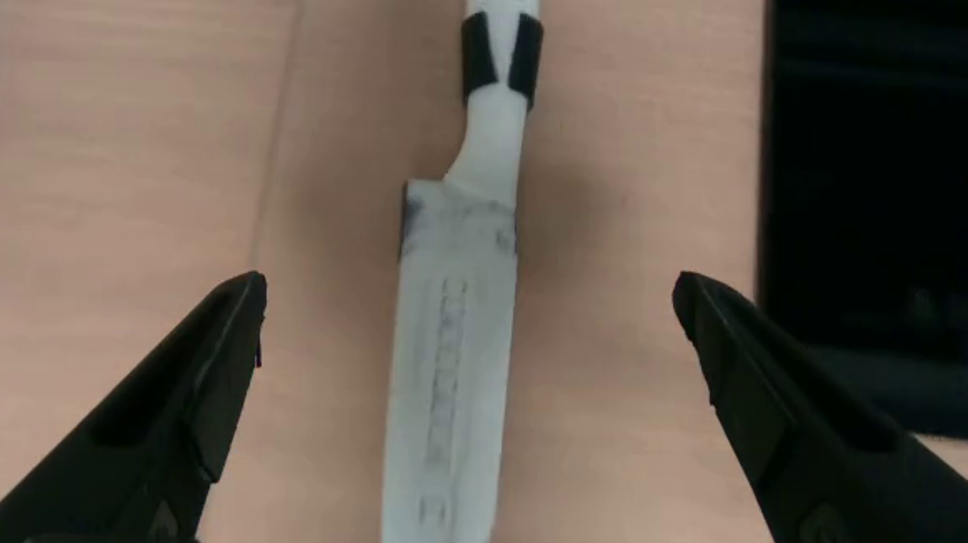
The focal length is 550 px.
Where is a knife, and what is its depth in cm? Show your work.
Pixel: (460, 333)
Opposite edges: (399, 287), (514, 297)
Span in pixels = sqrt((514 - 399)**2 + (297 - 287)**2) = 115 px
True span ~ 4.2 cm
Distance from the camera = focal length * true span / span in pixels = 550 * 4.2 / 115 = 20.1 cm
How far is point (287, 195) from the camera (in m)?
0.217
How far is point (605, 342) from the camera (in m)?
0.206
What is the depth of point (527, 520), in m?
0.196
